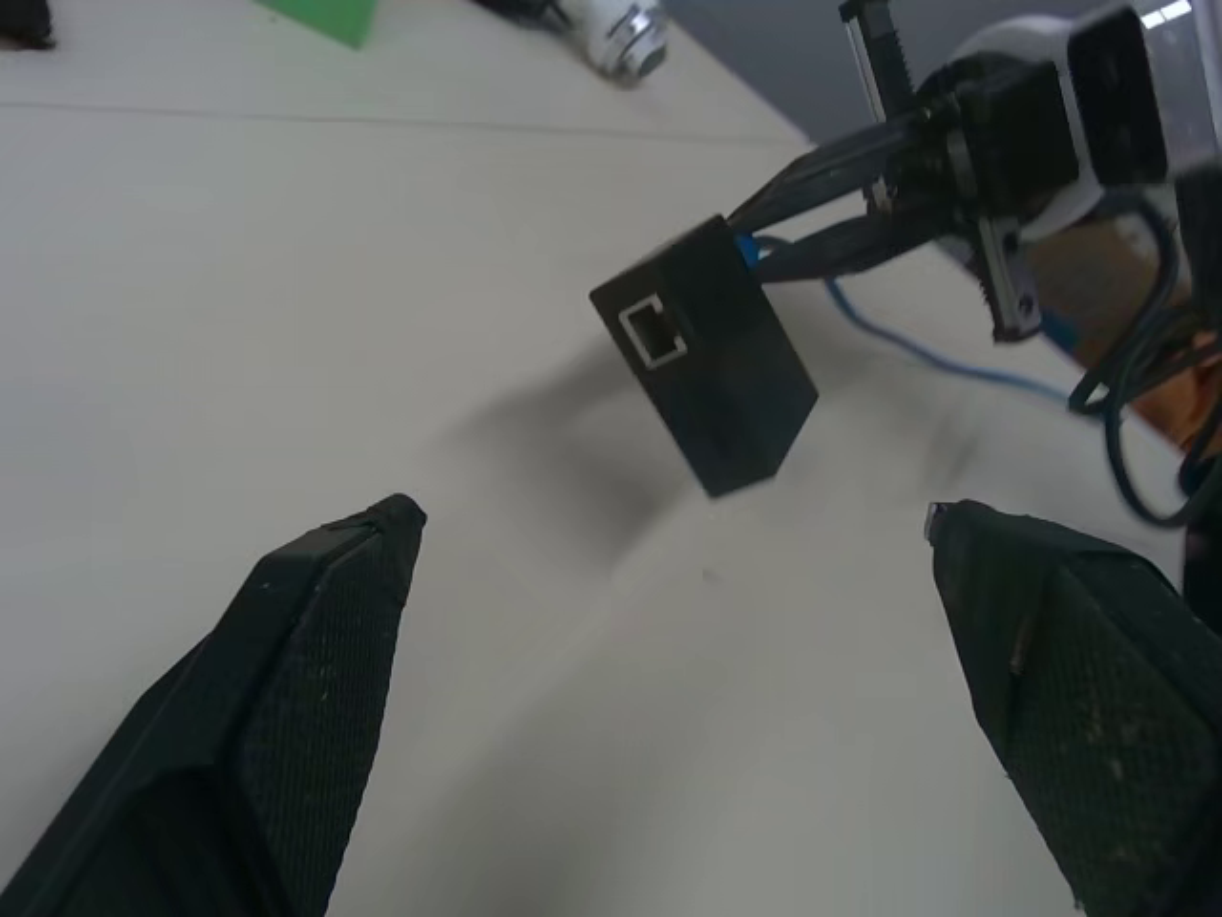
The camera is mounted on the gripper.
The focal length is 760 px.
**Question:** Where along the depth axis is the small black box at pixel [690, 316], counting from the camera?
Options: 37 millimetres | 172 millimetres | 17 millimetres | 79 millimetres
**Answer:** 172 millimetres

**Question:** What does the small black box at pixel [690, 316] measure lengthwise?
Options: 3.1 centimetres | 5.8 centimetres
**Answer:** 5.8 centimetres

